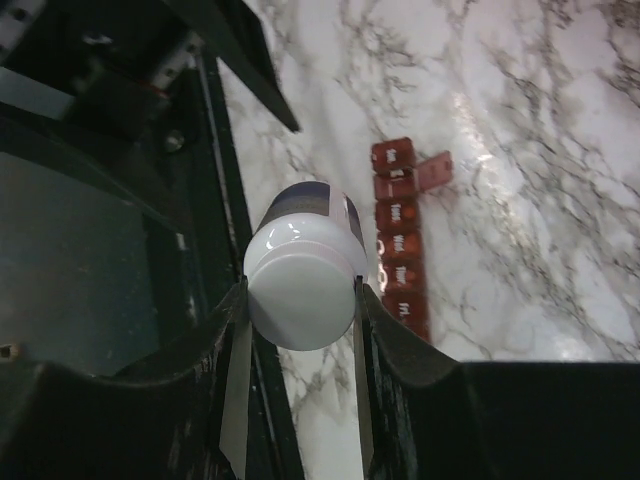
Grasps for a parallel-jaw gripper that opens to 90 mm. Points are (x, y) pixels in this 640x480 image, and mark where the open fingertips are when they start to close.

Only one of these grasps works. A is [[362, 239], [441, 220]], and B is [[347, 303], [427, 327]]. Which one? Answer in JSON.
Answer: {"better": "A", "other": "slips"}

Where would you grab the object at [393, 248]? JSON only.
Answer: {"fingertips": [[369, 238], [435, 231]]}

